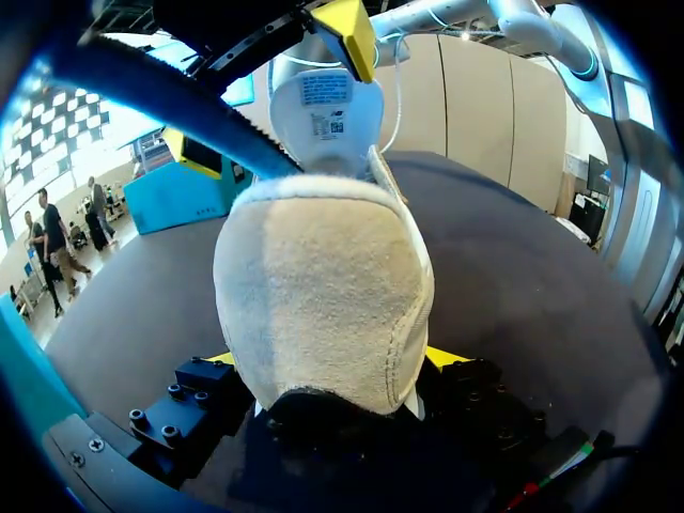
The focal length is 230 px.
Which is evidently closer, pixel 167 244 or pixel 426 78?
pixel 167 244

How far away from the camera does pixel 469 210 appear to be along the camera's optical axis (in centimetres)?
31.9

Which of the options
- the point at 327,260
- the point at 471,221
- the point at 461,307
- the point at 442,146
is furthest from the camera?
the point at 442,146

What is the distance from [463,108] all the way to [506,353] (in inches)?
91.63

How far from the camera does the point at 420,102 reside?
1.608 meters

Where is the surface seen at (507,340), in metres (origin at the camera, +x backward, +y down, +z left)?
(-0.126, 0.058, -0.124)

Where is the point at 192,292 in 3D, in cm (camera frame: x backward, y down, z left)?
(-21.0, 3.4, 16.2)

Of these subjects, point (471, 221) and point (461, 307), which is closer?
point (461, 307)

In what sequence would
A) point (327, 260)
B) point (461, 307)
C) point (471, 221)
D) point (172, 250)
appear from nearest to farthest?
point (327, 260)
point (461, 307)
point (471, 221)
point (172, 250)

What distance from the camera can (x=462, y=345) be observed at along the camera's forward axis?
13.2cm

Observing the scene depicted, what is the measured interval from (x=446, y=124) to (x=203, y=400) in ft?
7.745

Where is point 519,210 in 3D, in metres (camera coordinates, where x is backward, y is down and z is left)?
(-0.317, -0.097, -0.338)

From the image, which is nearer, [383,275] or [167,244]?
[383,275]

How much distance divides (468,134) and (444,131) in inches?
10.35

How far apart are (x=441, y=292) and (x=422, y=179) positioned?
1.268 ft

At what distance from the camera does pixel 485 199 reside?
0.358 meters

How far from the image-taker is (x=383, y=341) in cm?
5.7

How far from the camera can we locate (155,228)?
0.403 meters

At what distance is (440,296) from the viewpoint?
6.87 inches

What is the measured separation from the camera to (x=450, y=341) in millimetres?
138

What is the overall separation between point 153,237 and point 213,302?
0.361m

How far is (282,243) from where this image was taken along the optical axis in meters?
0.052

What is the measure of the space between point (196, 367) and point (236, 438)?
6.8cm
